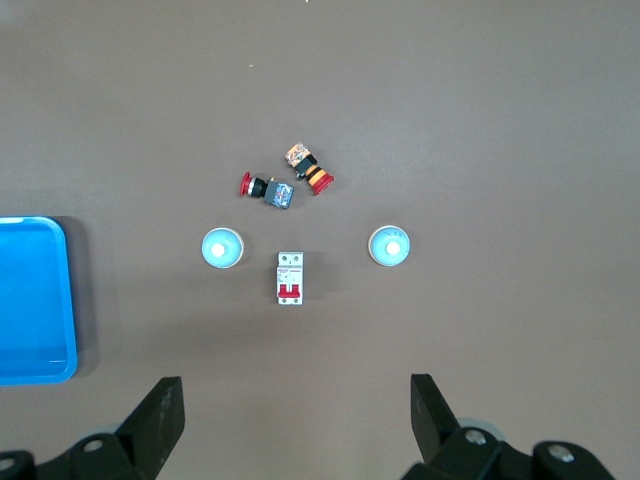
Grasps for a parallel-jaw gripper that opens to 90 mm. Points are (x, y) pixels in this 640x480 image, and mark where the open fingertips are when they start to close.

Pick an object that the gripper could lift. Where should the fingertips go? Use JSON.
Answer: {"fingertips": [[272, 277], [309, 276]]}

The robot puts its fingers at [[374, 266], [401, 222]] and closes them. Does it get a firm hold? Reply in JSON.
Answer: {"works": true}

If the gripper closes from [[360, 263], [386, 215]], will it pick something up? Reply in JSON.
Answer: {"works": false, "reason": "slips"}

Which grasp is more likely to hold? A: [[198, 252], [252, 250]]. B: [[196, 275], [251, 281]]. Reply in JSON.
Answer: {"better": "A", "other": "misses"}

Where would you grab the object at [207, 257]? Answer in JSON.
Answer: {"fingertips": [[212, 223], [236, 269]]}

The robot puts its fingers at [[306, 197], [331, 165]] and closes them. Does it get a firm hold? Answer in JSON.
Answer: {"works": true}

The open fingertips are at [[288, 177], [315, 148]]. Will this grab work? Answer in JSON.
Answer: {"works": true}

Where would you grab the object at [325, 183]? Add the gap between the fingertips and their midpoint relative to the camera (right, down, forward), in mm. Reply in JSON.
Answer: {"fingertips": [[294, 182], [321, 156]], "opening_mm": 58, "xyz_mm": [-22, -110, 596]}

